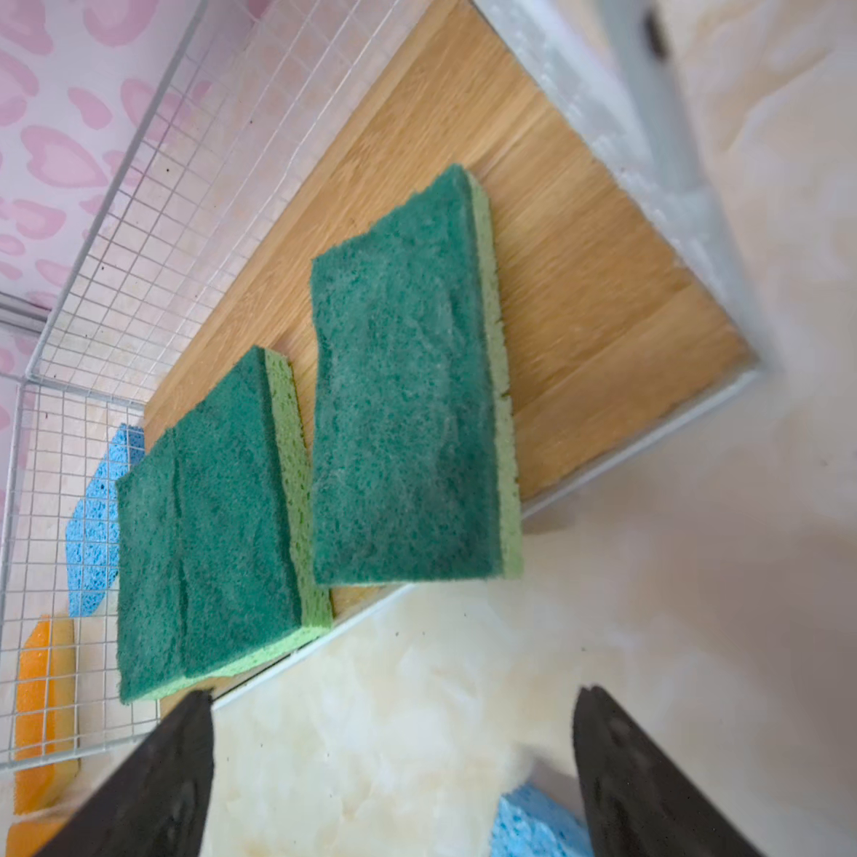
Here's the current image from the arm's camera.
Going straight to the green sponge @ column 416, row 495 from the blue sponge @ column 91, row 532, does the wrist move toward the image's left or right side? right
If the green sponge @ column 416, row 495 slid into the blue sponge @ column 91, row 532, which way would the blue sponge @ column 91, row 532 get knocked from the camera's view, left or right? left
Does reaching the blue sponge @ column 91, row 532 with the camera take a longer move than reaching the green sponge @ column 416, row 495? yes
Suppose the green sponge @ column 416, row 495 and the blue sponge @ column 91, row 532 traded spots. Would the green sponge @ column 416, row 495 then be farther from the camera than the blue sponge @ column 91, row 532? yes
